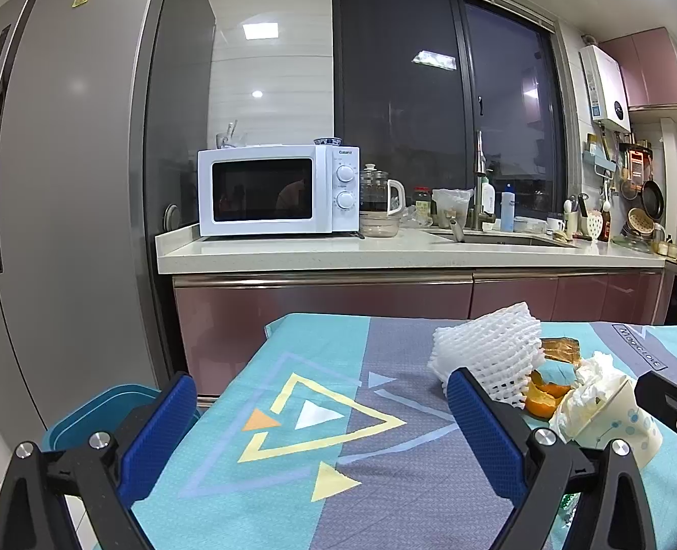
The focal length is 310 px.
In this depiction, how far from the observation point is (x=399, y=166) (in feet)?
4.417

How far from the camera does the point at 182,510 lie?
0.152m

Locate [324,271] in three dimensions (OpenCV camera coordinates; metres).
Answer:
(-0.030, -0.007, 0.688)

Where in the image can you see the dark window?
(445, 99)

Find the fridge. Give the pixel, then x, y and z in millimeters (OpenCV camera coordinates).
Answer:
(65, 160), at (-574, -254, 439)

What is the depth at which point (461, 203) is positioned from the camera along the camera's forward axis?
46.30 inches

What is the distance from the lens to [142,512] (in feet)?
0.457

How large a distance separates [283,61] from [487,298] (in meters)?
1.135

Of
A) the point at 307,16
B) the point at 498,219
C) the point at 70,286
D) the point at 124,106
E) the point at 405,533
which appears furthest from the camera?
the point at 498,219

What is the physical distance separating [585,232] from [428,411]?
180.3cm

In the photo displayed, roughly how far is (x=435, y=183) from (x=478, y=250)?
753 millimetres

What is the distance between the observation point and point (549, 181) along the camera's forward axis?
155.1cm

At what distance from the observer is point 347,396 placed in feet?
1.028

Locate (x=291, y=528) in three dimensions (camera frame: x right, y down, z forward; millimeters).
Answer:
(-28, 167, 154)

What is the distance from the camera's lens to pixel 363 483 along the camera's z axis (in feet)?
0.649

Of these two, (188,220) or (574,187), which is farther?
(574,187)

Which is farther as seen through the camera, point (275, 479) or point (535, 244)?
point (535, 244)

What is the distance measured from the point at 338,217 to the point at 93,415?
2.463 feet

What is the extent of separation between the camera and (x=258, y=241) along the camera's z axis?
815 millimetres
